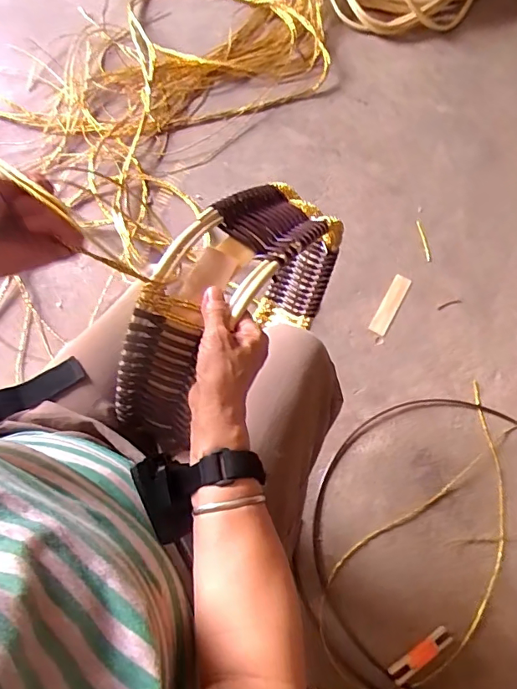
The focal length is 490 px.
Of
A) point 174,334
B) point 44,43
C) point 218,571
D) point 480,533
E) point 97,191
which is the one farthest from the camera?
point 44,43

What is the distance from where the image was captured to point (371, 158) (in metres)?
1.24

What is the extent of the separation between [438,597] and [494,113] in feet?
3.98

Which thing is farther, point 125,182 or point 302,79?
point 302,79

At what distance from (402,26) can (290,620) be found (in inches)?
60.93

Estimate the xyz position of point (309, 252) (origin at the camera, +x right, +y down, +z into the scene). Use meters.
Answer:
(0.078, -0.141, 0.746)

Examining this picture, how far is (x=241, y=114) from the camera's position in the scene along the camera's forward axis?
1237mm

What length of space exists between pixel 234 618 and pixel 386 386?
751 millimetres

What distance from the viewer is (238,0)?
1.40 meters

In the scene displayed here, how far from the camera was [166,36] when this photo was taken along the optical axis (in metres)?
1.42

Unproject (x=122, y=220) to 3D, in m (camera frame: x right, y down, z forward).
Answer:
(-0.308, -0.282, 1.109)

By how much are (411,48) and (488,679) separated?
1.51 meters

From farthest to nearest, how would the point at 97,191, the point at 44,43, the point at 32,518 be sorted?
the point at 44,43 > the point at 97,191 > the point at 32,518

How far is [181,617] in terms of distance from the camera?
35.7 cm

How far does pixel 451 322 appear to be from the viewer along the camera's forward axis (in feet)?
3.51

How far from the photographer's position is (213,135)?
1227mm

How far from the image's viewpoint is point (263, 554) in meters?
0.35

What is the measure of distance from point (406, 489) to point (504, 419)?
0.864 ft

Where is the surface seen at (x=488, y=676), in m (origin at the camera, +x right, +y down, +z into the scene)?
(0.395, 0.569, 0.839)

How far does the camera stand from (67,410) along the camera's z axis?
1.712ft

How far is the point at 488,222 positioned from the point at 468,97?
0.43 meters

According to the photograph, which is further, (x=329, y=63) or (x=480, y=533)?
(x=329, y=63)

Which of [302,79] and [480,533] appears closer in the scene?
[480,533]
